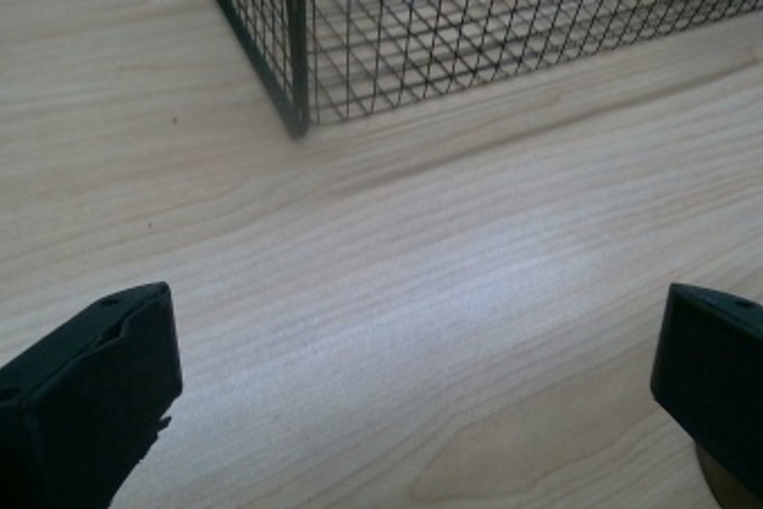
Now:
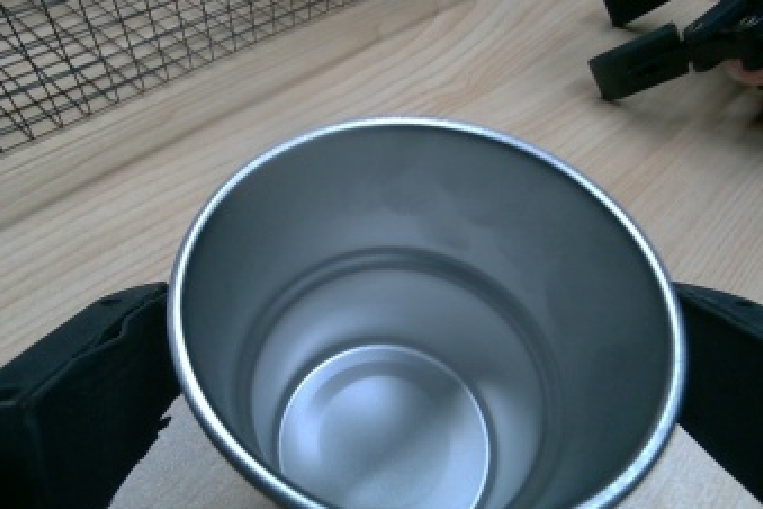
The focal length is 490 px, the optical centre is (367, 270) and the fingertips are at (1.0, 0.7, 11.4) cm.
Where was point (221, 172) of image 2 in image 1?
[612, 164]
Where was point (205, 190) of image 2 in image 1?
[600, 177]
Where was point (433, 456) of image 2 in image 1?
out of view
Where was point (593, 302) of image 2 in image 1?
out of view
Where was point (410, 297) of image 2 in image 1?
out of view
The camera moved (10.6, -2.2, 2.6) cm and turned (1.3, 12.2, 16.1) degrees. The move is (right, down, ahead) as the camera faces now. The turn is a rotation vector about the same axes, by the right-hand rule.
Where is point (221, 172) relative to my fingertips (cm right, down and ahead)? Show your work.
Same point in image 1: (612, 164)
Lens distortion: small
Without the rotation = (612, 164) rotated by (-1.3, -12.2, -16.1) degrees = (459, 138)
Shift in x = 459 − 221 = 238 px
Pixels from centre = 459 − 367 = 92 px
Depth = (focal length × move right − pixels from centre × move ahead) ÷ shift = (490 × 10.6 − 92 × 2.6) ÷ 238 = (5194 − 239.2) ÷ 238 = 4954.8 ÷ 238 = 20.8 cm
Right of the camera = (x − centre x) × depth ÷ focal length = (221 − 367) × 20.8 ÷ 490 = -6.2 cm
Down from the camera = (y − centre y) × depth ÷ focal length = (172 − 270) × 20.8 ÷ 490 = -4.2 cm
From the fingertips = (right, down, depth) − fingertips = (-6.2, -4.2, 20.8) − (1.0, 0.7, 11.4) = (-7.2, -4.9, 9.4) cm
Between the fingers? no
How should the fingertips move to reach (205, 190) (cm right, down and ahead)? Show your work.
Same point in image 1: (600, 177)
Lens distortion: small
Without the rotation = (600, 177) rotated by (-1.3, -12.2, -16.1) degrees = (453, 152)
Shift in x = 453 − 205 = 248 px
Pixels from centre = 453 − 367 = 86 px
Depth = (focal length × move right − pixels from centre × move ahead) ÷ shift = (490 × 10.6 − 86 × 2.6) ÷ 248 = (5194 − 223.6) ÷ 248 = 4970.4 ÷ 248 = 20.0 cm
Right of the camera = (x − centre x) × depth ÷ focal length = (205 − 367) × 20.0 ÷ 490 = -6.6 cm
Down from the camera = (y − centre y) × depth ÷ focal length = (190 − 270) × 20.0 ÷ 490 = -3.3 cm
From the fingertips = (right, down, depth) − fingertips = (-6.6, -3.3, 20.0) − (1.0, 0.7, 11.4) = (-7.6, -4.0, 8.6) cm
Between the fingers? no
